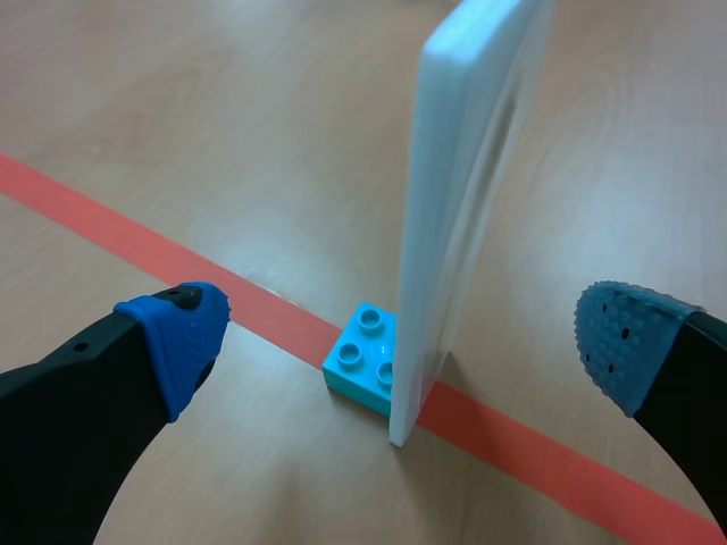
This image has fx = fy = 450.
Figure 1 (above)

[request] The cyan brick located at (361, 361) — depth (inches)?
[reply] About 6.3 inches
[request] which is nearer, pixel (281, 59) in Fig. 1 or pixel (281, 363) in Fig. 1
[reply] Pixel (281, 363) in Fig. 1
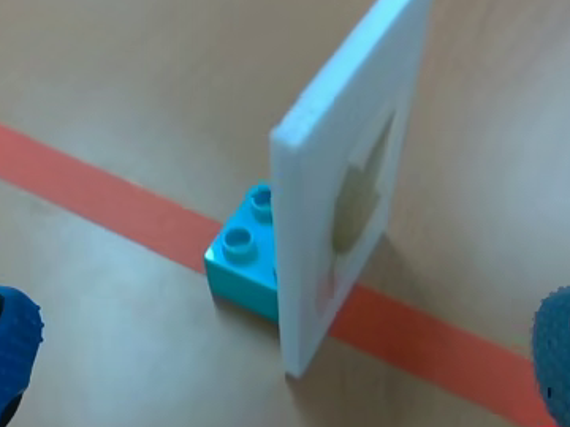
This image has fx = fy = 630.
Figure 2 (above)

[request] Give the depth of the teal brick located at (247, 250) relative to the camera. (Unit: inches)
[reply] About 6.5 inches
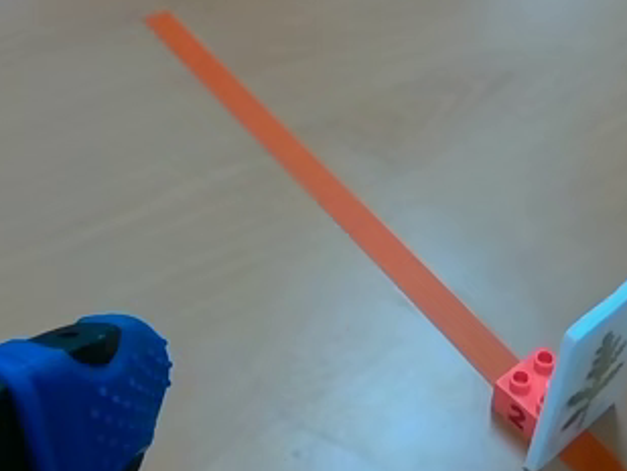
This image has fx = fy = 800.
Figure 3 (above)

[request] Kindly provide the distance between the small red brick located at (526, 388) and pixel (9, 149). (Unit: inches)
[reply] About 12.3 inches
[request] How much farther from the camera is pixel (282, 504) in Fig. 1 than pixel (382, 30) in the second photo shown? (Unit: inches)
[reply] 1.2 inches
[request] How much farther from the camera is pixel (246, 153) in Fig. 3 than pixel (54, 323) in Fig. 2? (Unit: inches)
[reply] 11.0 inches
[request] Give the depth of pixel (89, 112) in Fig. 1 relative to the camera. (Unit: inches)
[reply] About 9.6 inches
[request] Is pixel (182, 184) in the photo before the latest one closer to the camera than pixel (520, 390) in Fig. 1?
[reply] Nope
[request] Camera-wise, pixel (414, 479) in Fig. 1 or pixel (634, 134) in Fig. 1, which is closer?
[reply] Pixel (414, 479) in Fig. 1
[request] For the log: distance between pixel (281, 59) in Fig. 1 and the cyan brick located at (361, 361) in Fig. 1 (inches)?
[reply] About 7.9 inches
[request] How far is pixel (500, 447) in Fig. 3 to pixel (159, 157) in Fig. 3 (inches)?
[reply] About 9.7 inches
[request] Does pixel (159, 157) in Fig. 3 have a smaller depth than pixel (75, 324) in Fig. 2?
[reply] Nope
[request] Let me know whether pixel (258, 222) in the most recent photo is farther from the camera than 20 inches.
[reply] Nope
